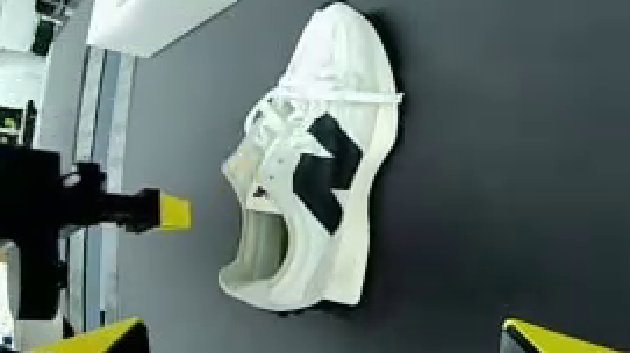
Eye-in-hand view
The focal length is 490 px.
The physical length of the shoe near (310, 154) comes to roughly 27.9 cm.
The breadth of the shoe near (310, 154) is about 11.8 cm.
